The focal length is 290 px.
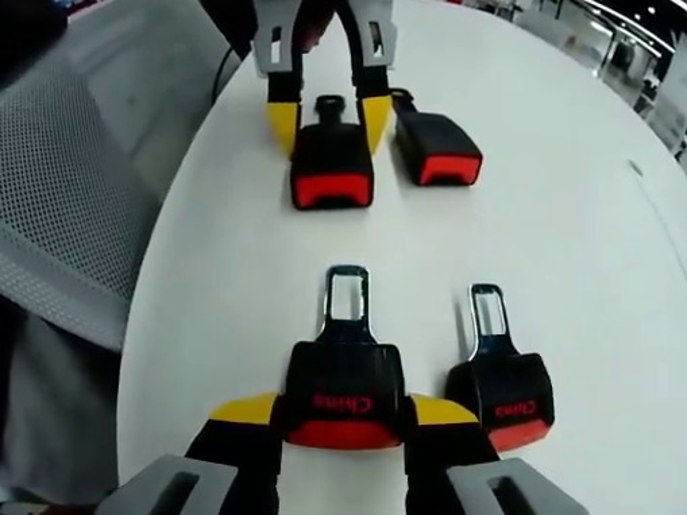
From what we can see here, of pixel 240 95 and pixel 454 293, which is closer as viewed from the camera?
pixel 454 293

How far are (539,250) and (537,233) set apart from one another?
1.6 cm

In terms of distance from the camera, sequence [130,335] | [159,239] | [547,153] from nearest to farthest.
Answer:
[130,335]
[159,239]
[547,153]

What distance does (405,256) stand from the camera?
0.171 metres

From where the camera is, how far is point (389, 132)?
23.7 centimetres

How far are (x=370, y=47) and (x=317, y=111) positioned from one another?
0.105 meters

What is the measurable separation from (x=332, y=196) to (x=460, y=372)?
0.126m

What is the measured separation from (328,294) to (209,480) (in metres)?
0.111

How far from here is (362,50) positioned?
16.0cm

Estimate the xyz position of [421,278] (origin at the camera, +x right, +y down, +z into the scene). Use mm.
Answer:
(46, 12, 164)

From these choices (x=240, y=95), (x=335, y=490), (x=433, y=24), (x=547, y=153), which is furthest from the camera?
(x=433, y=24)

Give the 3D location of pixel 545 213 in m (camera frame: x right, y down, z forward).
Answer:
(0.170, -0.036, 0.194)

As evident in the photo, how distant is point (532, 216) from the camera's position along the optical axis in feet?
0.629

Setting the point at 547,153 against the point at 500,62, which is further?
the point at 500,62

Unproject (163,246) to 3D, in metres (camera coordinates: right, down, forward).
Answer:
(-0.126, -0.008, 0.173)

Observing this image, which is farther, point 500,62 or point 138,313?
point 500,62

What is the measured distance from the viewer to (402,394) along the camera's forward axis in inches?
4.26

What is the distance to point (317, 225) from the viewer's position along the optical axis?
18.2cm

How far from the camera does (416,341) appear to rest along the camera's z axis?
144 millimetres

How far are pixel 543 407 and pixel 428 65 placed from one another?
43.6 centimetres

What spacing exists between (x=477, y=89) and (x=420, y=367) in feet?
1.185

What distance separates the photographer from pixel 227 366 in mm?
135

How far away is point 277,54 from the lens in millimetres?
157
